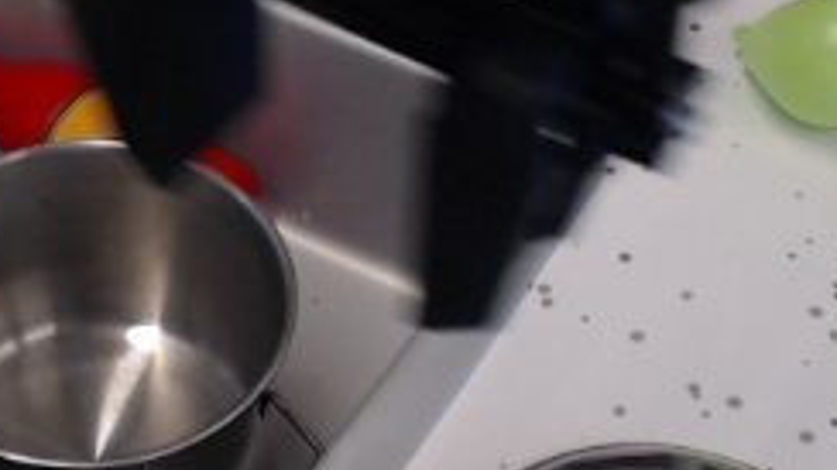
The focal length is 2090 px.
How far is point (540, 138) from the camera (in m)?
0.249
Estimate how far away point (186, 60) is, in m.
0.298
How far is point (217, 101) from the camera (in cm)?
31.1
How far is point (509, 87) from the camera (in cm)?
24.3
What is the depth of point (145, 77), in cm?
29.1
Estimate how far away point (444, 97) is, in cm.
25.0
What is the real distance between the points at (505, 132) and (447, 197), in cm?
1.7
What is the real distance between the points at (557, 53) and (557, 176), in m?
0.041
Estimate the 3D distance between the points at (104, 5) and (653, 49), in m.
0.078
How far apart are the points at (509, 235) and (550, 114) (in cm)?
2.0
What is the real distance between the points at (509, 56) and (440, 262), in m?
0.038
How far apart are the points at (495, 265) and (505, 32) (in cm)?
3.5
